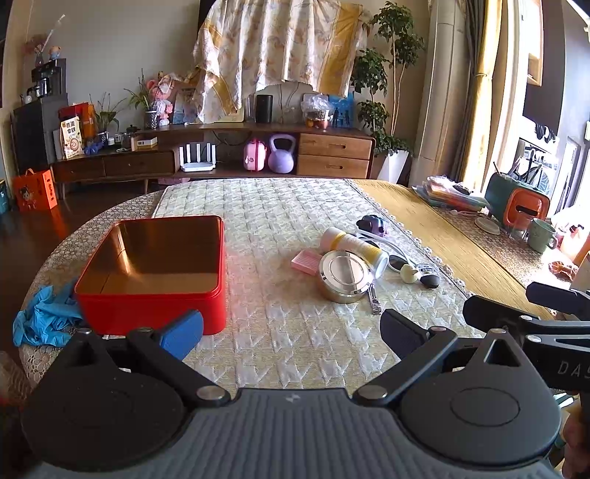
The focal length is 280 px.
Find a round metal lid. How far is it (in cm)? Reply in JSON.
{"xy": [345, 273], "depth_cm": 35.9}
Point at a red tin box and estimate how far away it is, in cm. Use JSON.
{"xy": [142, 276], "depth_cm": 36.3}
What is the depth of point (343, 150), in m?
1.741
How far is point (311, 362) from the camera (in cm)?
27.4
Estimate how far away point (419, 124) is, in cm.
176.5
